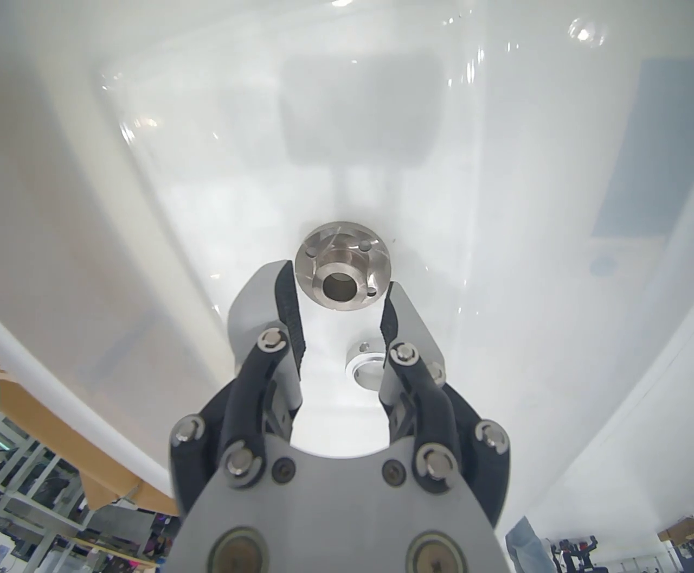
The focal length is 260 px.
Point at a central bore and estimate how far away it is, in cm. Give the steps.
Location: (340, 287)
Edge pixels: (322, 287), (357, 287)
Size in pixels = 357 − 322 = 35 px
True size ≈ 1.8 cm
Depth = focal length × true size / size in pixels = 260 × 1.8 / 35 = 13.4 cm
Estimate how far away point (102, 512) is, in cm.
284.1
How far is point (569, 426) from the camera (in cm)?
22.9
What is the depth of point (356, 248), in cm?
13.0
